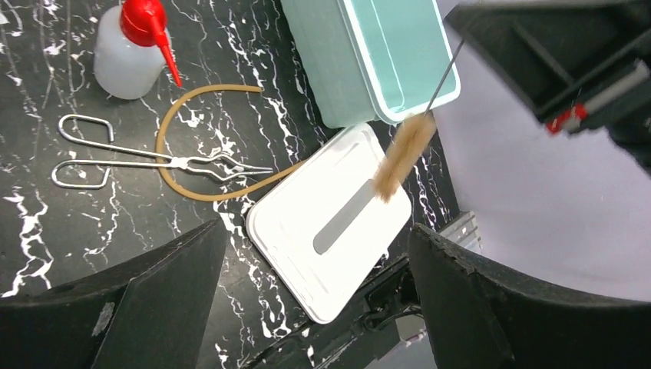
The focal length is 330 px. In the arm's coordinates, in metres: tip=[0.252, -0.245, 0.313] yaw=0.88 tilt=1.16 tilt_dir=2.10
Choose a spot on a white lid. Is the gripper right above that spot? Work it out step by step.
White lid: at (292, 254)
Going straight down, the gripper lands at: (157, 234)
Offset right in the picture ≈ 0.172 m
Offset up in the picture ≈ -0.025 m
Picture right, in the arm's axes = (cos(yaw), sin(yaw)) = (cos(0.88), sin(0.88)) = (0.637, 0.771)
Picture up, in the arm's axes = (-sin(yaw), cos(yaw)) = (-0.771, 0.637)
Move = offset right × picture right + offset up × picture up = 0.172 × (0.637, 0.771) + (-0.025) × (-0.771, 0.637) = (0.129, 0.117) m
New position = tip + move = (0.252, -0.245) + (0.129, 0.117) = (0.381, -0.128) m
Distance to move = √(0.129² + 0.117²) = 0.174 m
Lined up (within 0.02 m)? 0.174 ≥ 0.02, so no
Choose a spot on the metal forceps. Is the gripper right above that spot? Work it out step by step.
Metal forceps: at (179, 163)
Going straight down, the gripper lands at: (157, 234)
Offset right in the picture ≈ 0.015 m
Offset up in the picture ≈ 0.084 m
Picture right, in the arm's axes = (cos(yaw), sin(yaw)) = (cos(0.88), sin(0.88)) = (0.637, 0.771)
Picture up, in the arm's axes = (-sin(yaw), cos(yaw)) = (-0.771, 0.637)
Move = offset right × picture right + offset up × picture up = 0.015 × (0.637, 0.771) + 0.084 × (-0.771, 0.637) = (-0.055, 0.065) m
New position = tip + move = (0.252, -0.245) + (-0.055, 0.065) = (0.197, -0.180) m
Distance to move = √((-0.055)² + 0.065²) = 0.085 m
Lined up (within 0.02 m)? 0.085 ≥ 0.02, so no
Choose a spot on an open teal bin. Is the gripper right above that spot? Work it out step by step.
Open teal bin: at (338, 85)
Going straight down, the gripper lands at: (157, 234)
Offset right in the picture ≈ 0.204 m
Offset up in the picture ≈ 0.213 m
Picture right, in the arm's axes = (cos(yaw), sin(yaw)) = (cos(0.88), sin(0.88)) = (0.637, 0.771)
Picture up, in the arm's axes = (-sin(yaw), cos(yaw)) = (-0.771, 0.637)
Move = offset right × picture right + offset up × picture up = 0.204 × (0.637, 0.771) + 0.213 × (-0.771, 0.637) = (-0.034, 0.293) m
New position = tip + move = (0.252, -0.245) + (-0.034, 0.293) = (0.218, 0.048) m
Distance to move = √((-0.034)² + 0.293²) = 0.295 m
Lined up (within 0.02 m)? 0.295 ≥ 0.02, so no
